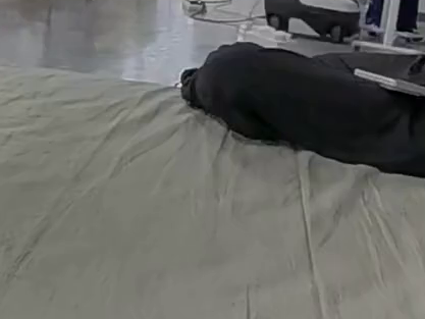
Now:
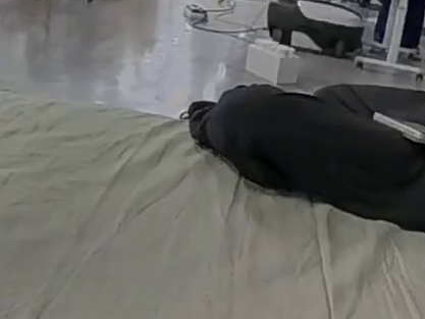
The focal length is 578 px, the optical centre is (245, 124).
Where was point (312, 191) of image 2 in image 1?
[295, 139]
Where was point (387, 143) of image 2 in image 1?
[365, 92]
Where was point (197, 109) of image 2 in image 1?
[188, 75]
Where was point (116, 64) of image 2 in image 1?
[117, 55]
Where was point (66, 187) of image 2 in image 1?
[64, 140]
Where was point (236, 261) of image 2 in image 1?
[221, 196]
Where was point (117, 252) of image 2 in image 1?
[110, 190]
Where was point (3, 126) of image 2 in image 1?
[5, 95]
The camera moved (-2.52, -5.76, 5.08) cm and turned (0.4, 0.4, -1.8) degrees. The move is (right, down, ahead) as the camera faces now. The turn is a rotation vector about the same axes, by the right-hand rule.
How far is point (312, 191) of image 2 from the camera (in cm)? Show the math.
In image 1: (295, 139)
Lens distortion: small
With the camera's turn undone = (295, 139) rotated by (-0.4, -0.4, 1.8) degrees = (290, 145)
Parallax in y = 145 - 191 = -46 px
Pixels from centre = 145 - 124 = 21 px
Depth = (focal length * move down - pixels from centre * move ahead) / parallax = (578 * (-5.76) - 21 * 5.08) / (-46) = (-3329.28 - 106.68) / (-46) = -3435.96 / (-46) = 74.7 cm
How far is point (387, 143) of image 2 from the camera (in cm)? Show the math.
In image 1: (365, 92)
Lens distortion: small
With the camera's turn undone = (365, 92) rotated by (-0.4, -0.4, 1.8) degrees = (362, 100)
Parallax in y = 100 - 143 = -43 px
Pixels from centre = 100 - 124 = -24 px
Depth = (focal length * move down - pixels from centre * move ahead) / parallax = (578 * (-5.76) - (-24) * 5.08) / (-43) = (-3329.28 - (-121.92)) / (-43) = -3207.36 / (-43) = 74.6 cm
